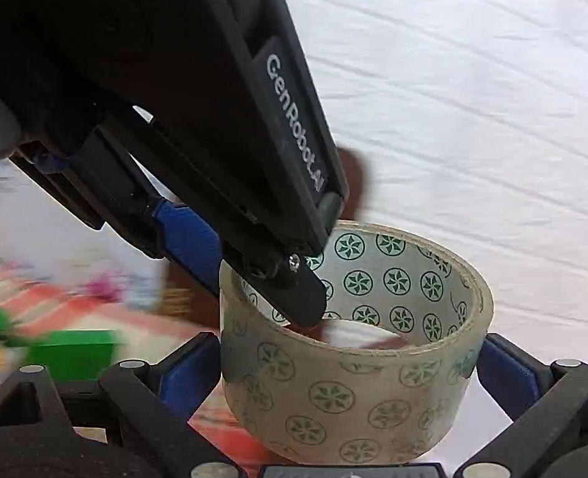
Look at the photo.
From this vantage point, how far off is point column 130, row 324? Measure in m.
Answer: 0.439 metres.
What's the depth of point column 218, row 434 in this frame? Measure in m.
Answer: 0.311 metres.
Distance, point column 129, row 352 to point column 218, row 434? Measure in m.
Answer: 0.125 metres.
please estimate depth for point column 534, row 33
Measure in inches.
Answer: 19.5 inches.
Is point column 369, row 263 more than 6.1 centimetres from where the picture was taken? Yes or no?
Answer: Yes.
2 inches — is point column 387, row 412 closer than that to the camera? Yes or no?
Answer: No.
